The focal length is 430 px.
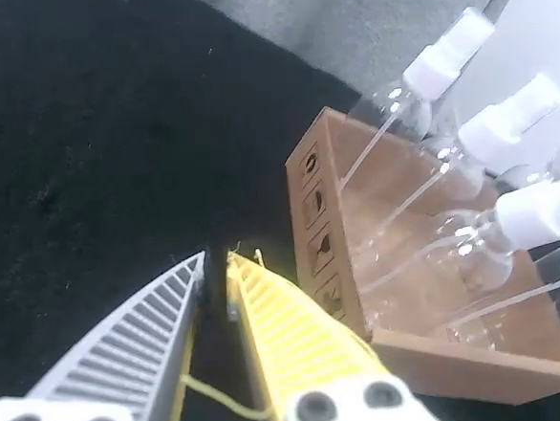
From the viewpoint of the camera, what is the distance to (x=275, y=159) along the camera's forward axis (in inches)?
12.78

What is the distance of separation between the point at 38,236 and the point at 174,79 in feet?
0.553

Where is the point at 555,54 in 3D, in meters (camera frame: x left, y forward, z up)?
(-0.384, 0.619, 0.218)

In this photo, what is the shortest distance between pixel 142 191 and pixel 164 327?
162 millimetres

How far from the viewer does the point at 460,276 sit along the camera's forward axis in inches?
7.74

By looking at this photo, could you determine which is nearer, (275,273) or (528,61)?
(275,273)

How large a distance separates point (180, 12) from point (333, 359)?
37.4 cm

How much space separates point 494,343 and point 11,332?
29.5 centimetres

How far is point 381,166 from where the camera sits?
283 millimetres

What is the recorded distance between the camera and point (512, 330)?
0.992 ft

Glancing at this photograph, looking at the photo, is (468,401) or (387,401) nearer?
(387,401)

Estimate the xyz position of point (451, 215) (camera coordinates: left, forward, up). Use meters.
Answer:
(-0.078, 0.202, -0.002)

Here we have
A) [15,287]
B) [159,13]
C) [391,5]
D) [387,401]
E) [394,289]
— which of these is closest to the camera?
[387,401]

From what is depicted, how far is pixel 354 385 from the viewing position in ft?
0.259

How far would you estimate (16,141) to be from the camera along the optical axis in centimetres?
22.7

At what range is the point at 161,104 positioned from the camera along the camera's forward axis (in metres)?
0.300

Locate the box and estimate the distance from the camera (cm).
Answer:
(333, 254), 22.2 cm

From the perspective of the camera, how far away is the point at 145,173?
25.6cm
